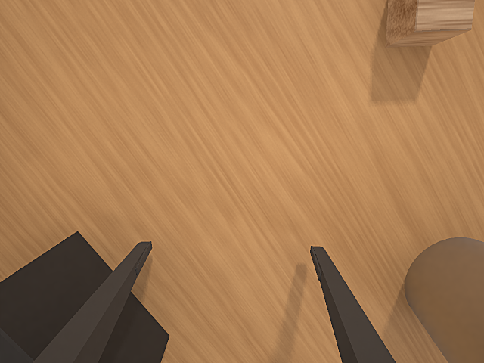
Please say if the block at (426, 21) is on the left or right of the tool.
A. right
B. left
A
Hey, is the point at (100, 54) within 5 cm of your fingertips right now?
A. No
B. Yes
A
What is the distance between the camera and the block at (426, 21)?
A. 5.3 cm
B. 48.6 cm
C. 11.1 cm
D. 23.2 cm
C
What lateral offset separates the point at (29, 103) from the gripper's fingertips?
A. right 10.4 cm
B. left 10.4 cm
B
